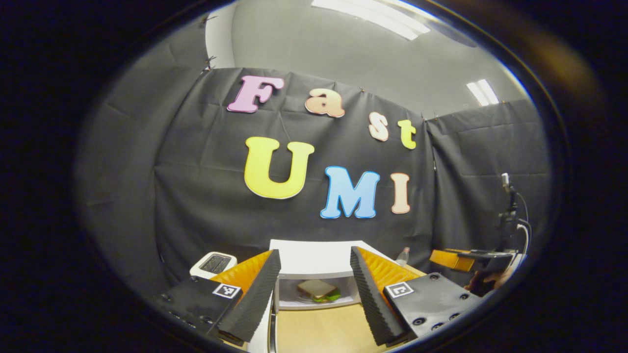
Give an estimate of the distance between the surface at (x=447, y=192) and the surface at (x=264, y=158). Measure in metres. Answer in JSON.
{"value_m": 1.352}

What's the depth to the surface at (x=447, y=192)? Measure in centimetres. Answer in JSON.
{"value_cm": 91.1}

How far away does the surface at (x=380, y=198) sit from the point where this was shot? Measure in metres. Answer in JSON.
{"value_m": 0.942}

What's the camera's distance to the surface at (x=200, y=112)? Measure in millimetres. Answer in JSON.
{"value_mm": 663}

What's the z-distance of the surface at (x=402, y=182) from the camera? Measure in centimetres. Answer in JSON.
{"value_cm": 100.8}

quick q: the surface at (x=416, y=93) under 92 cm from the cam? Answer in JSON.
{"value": false}

